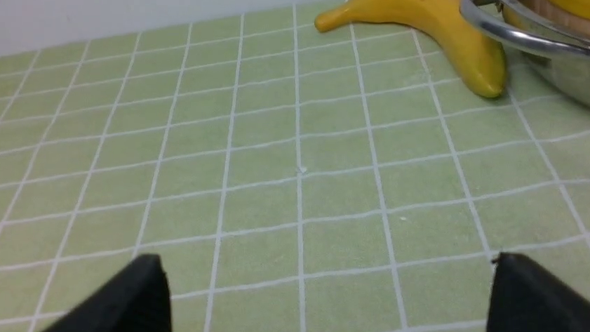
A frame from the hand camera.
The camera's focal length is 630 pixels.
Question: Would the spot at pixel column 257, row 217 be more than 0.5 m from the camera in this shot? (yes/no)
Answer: No

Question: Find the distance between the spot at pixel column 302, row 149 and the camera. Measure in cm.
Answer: 40.2 cm

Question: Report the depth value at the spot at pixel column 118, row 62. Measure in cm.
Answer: 53.8 cm

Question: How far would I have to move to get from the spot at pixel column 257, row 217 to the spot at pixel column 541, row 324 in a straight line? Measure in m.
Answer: 0.274 m

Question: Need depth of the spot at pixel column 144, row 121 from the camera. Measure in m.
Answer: 0.462 m

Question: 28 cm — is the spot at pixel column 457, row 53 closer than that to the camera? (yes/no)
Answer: No

